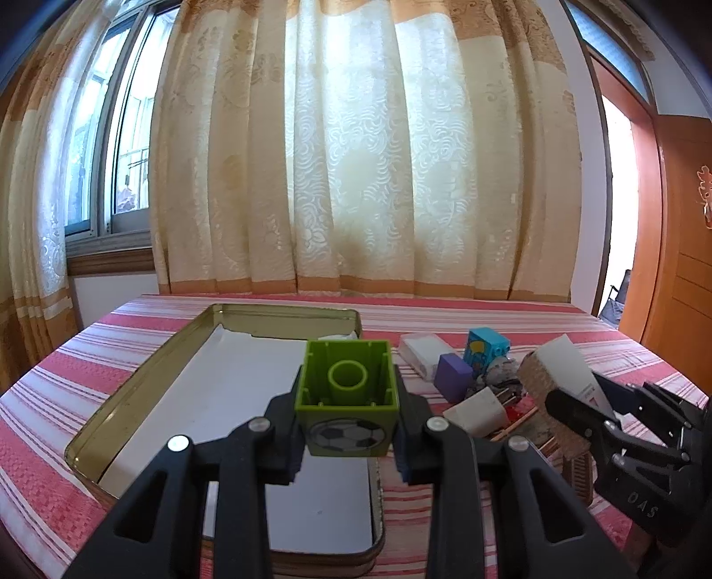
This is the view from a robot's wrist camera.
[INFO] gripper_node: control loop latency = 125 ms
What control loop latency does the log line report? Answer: The log reports a control loop latency of 125 ms.
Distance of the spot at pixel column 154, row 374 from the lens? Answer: about 200 millimeters
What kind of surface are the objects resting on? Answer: A pink and white striped cloth.
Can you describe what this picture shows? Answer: A black gripper holds a green toy brick with a soccer ball picture on it, in front of a gold-rimmed tray and a pile of small objects on a striped cloth, with patterned curtains behind.
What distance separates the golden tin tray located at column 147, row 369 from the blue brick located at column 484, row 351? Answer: about 325 millimeters
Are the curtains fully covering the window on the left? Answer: No, it's partly uncovered.
